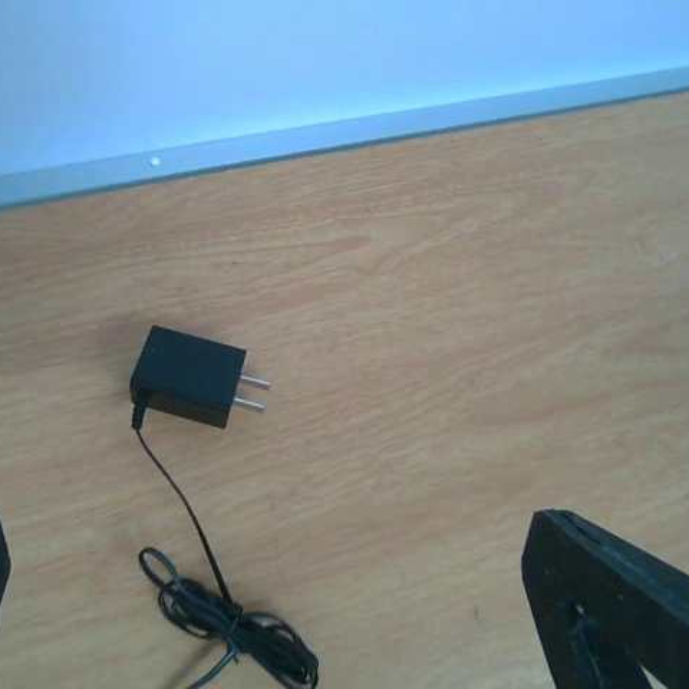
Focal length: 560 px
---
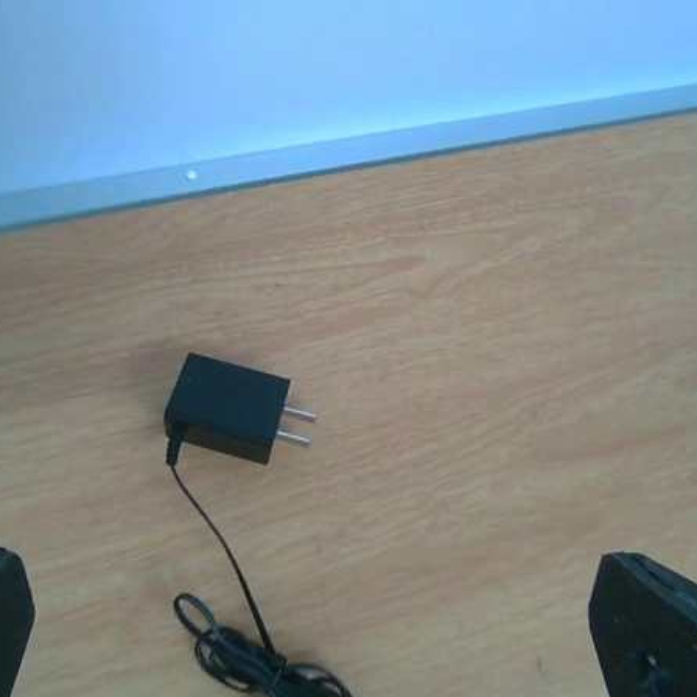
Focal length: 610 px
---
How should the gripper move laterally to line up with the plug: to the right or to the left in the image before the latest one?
left

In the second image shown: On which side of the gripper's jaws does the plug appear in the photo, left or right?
left

